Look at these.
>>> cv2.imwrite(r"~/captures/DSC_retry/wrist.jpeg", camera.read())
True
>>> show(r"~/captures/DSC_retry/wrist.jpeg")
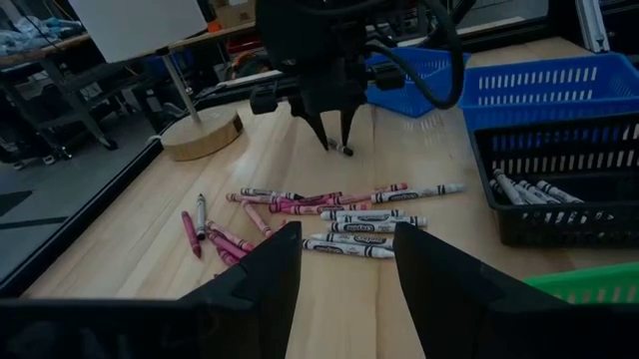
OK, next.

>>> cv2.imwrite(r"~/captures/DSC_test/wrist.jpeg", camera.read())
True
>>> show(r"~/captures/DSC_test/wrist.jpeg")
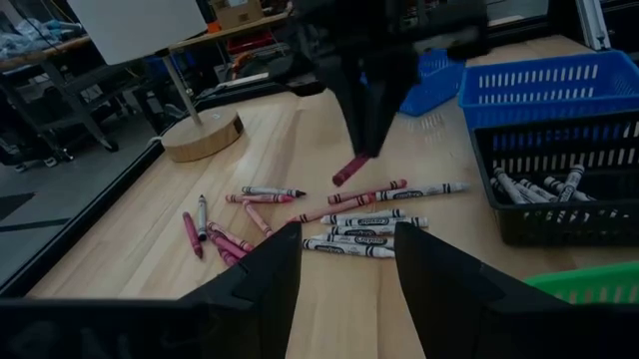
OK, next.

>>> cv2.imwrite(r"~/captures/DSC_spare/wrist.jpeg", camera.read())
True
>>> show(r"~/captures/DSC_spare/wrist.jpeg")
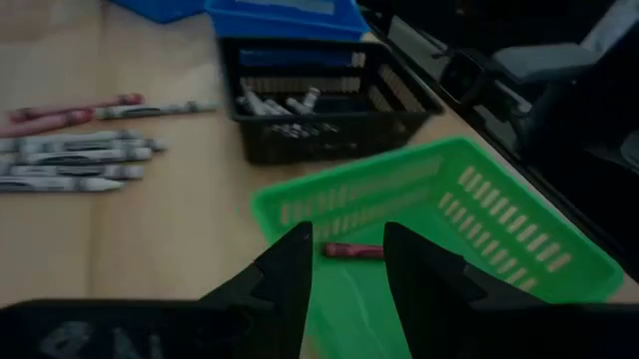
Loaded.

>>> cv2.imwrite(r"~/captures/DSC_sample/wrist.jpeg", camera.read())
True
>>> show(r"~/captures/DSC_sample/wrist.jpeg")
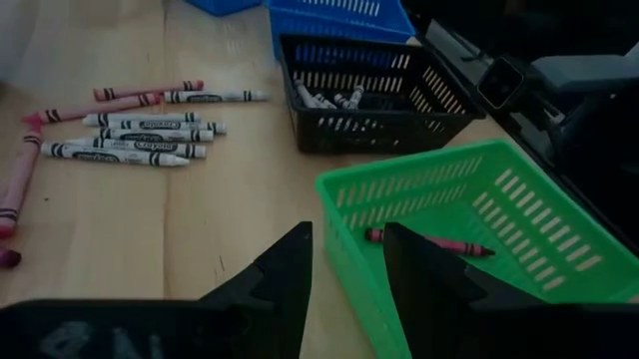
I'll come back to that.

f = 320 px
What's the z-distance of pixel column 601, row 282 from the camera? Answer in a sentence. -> The estimated depth of pixel column 601, row 282 from the camera is 18 cm.
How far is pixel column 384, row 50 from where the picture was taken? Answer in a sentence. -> As far as I can tell, pixel column 384, row 50 is 31 cm from the camera.
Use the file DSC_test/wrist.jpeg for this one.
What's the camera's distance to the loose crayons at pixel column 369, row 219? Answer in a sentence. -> Seen from the camera, the loose crayons at pixel column 369, row 219 lie at a depth of 30 cm.
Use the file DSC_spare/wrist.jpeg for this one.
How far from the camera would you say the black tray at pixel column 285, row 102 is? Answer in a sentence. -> The z-distance from the camera to the black tray at pixel column 285, row 102 is 30 cm.
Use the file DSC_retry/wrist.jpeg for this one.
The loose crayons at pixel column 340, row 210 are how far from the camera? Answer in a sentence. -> The loose crayons at pixel column 340, row 210 sit 32 cm from the camera.
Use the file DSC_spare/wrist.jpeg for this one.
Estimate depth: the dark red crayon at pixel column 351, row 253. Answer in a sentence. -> The dark red crayon at pixel column 351, row 253 is at a depth of 19 cm.
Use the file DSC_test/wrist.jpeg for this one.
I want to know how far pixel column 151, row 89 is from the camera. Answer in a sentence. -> The camera is separated from pixel column 151, row 89 by 269 cm.
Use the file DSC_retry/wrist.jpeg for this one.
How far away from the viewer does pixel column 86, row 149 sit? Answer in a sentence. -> The camera depth at pixel column 86, row 149 is 321 cm.
